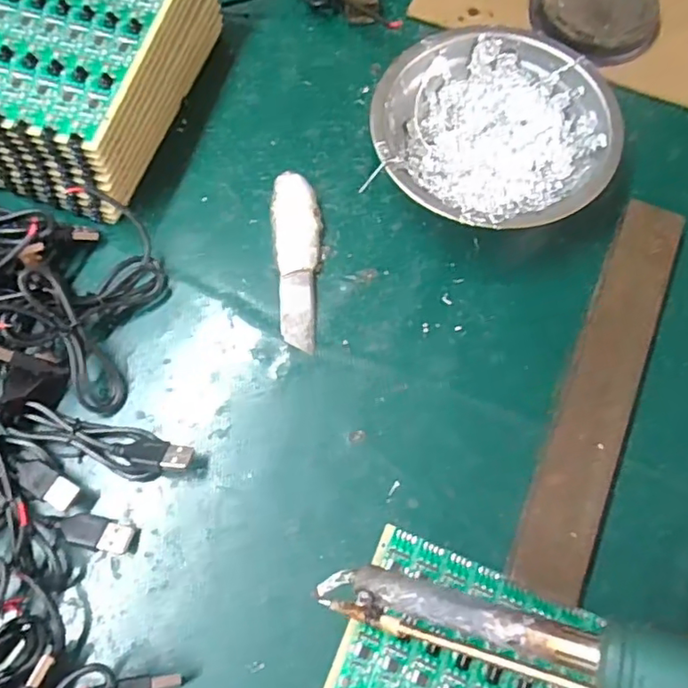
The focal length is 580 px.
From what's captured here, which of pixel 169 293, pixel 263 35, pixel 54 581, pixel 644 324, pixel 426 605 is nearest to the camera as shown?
pixel 426 605

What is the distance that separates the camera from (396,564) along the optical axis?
0.265 m

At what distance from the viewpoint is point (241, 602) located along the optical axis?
0.874 ft

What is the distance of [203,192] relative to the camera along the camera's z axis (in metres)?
0.333

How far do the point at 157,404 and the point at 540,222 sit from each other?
211 millimetres

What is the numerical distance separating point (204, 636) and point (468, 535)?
5.11 inches

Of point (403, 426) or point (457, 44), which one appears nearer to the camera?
point (403, 426)

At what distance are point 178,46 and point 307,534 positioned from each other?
0.279 m

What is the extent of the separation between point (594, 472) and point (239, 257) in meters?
0.211

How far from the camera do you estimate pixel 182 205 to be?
33.1 centimetres

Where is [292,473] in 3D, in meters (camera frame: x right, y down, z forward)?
(-0.025, 0.063, 0.281)

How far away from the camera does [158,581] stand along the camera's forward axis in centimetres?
26.5

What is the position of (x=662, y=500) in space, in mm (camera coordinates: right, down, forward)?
(149, 73, 269)

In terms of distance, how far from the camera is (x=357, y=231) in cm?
32.3

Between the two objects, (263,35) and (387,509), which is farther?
(263,35)

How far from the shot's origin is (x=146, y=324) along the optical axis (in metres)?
0.308

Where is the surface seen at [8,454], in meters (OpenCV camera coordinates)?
(-0.161, 0.053, 0.276)

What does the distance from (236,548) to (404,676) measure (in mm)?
93

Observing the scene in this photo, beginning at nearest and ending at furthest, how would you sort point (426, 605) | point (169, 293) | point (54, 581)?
1. point (426, 605)
2. point (54, 581)
3. point (169, 293)

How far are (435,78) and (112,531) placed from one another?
0.296 meters

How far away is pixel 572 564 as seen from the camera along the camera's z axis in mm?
250

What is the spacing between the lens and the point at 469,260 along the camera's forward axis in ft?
1.037

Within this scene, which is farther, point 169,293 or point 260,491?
point 169,293
